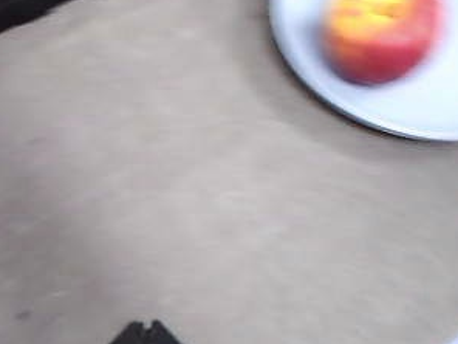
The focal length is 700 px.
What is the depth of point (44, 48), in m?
0.505
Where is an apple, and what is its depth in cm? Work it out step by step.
Pixel: (382, 22)
Edge pixels: (321, 25), (441, 25)
Apparent span = 441 − 321 = 120 px
Actual span ≈ 7.5 cm
Depth = focal length × actual span ÷ apparent span = 700 × 7.5 ÷ 120 = 43.8 cm
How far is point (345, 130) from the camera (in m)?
0.471
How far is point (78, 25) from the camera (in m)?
0.515
